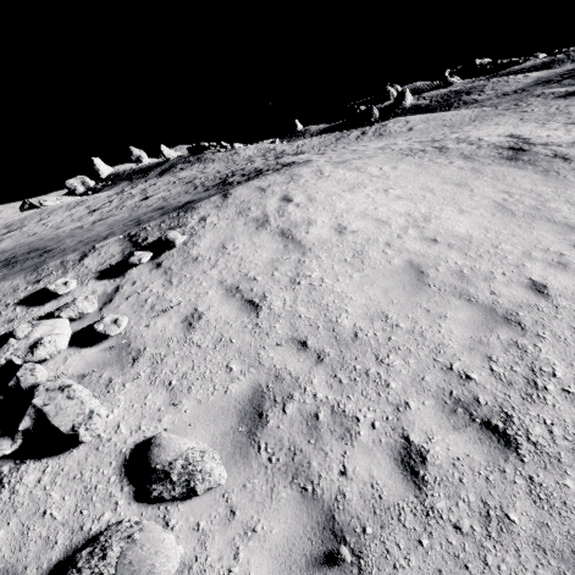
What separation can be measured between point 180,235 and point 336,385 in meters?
5.57

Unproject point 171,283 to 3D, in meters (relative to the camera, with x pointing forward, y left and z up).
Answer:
(7.90, 2.27, 0.04)

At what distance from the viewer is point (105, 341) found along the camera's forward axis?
6.61m

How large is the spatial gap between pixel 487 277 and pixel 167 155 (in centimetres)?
8159

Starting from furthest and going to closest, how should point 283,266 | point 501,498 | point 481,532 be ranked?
point 283,266
point 501,498
point 481,532

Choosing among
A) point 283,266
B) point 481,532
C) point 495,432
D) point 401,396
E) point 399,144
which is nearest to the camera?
point 481,532

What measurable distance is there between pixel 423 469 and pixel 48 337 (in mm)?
5757

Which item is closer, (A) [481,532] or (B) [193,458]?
(A) [481,532]

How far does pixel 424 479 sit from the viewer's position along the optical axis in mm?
3882

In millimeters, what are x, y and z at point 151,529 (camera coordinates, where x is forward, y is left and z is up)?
(3788, 1347, -2416)

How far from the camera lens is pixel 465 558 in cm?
322

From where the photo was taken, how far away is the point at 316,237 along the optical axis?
887 cm

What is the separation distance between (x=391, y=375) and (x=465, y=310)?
1.92 m

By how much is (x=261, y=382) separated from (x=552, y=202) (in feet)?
29.6

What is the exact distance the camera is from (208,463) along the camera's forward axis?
4.26m

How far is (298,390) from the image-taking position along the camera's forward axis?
516 cm

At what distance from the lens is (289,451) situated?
14.5 ft

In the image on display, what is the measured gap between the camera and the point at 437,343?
5502 millimetres

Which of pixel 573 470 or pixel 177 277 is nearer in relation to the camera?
pixel 573 470

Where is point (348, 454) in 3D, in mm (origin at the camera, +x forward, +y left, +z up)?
(4258, -697, -1907)

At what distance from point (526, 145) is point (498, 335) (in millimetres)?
14223

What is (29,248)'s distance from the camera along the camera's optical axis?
48.8ft

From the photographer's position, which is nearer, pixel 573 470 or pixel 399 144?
pixel 573 470
